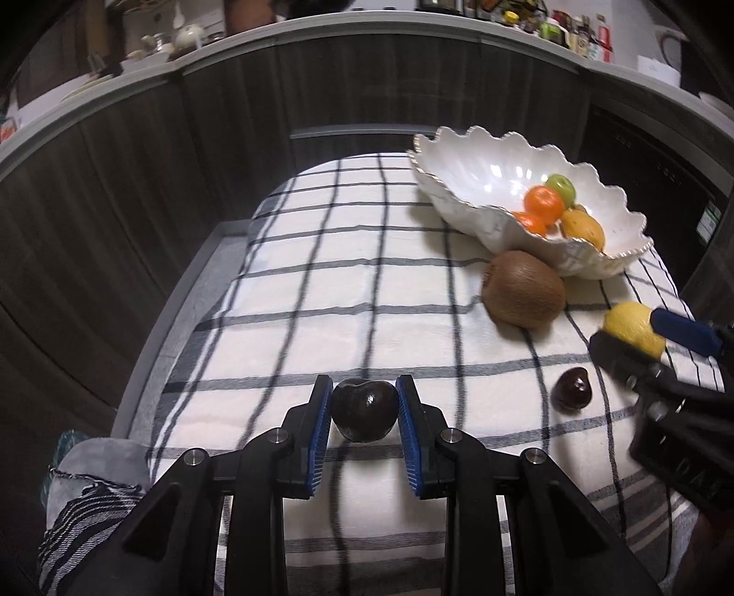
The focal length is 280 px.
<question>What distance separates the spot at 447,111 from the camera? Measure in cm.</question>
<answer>67.4 cm.</answer>
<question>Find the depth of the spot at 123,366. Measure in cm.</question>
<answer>56.3 cm.</answer>
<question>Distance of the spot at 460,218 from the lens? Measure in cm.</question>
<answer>21.0 cm.</answer>
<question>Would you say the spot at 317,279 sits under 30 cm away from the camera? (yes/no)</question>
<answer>Yes.</answer>
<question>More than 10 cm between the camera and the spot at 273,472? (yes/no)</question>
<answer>No.</answer>
